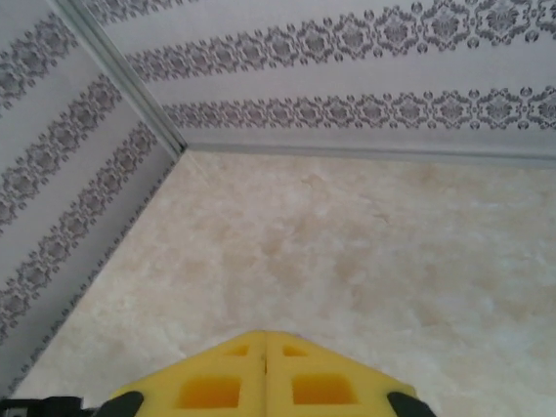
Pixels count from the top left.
**How big is the depth gap between pixel column 72, row 130 and pixel column 519, row 102 (millimetres)? Format: JSON**
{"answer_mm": 235}

**whats closer to the camera pixel column 81, row 342 or pixel column 451, row 200
Format: JSON**
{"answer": "pixel column 451, row 200"}

**Is it more than 300 mm from the camera to pixel column 446, row 309? Format: JSON**
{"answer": true}

